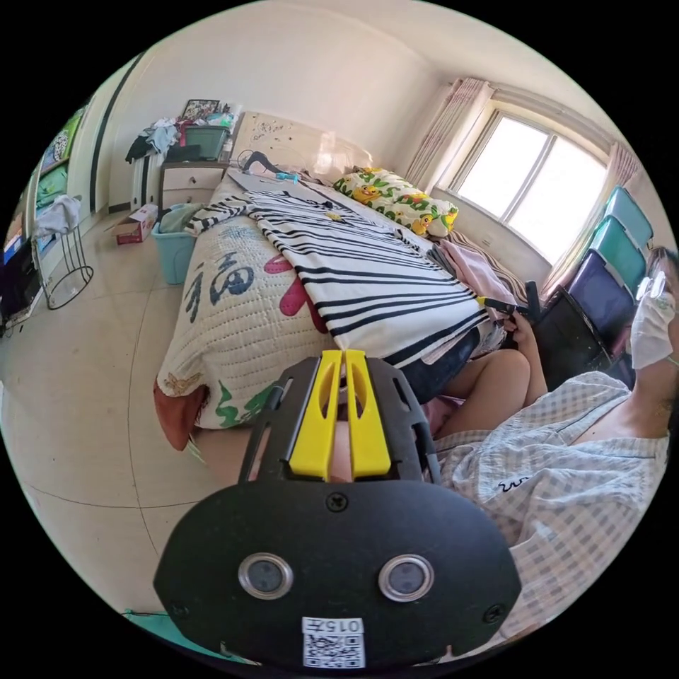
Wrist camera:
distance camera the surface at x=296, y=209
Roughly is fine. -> Roughly 53 centimeters
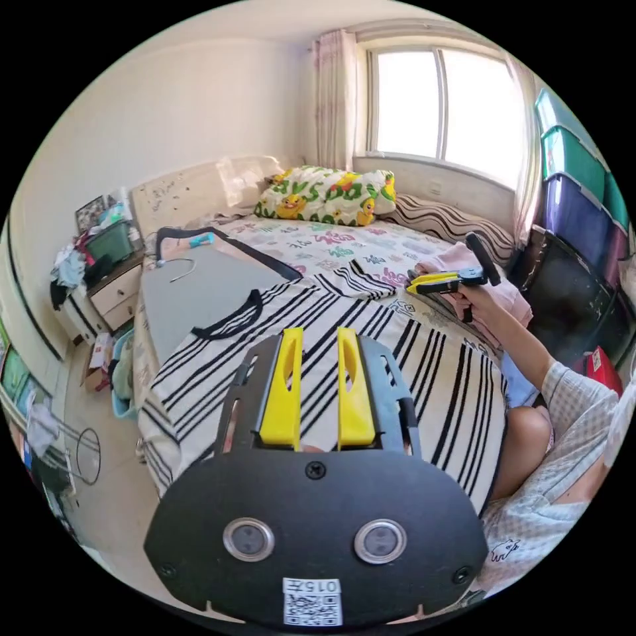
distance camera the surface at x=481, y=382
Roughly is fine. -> Roughly 35 centimeters
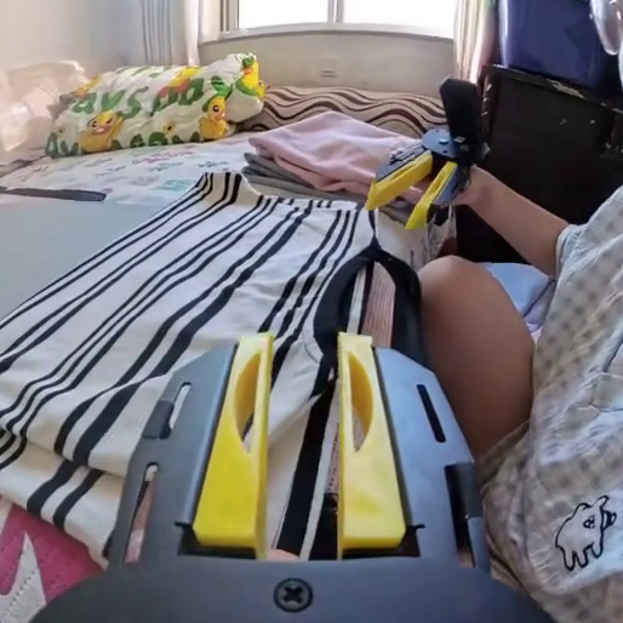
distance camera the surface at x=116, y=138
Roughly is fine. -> Roughly 147 centimeters
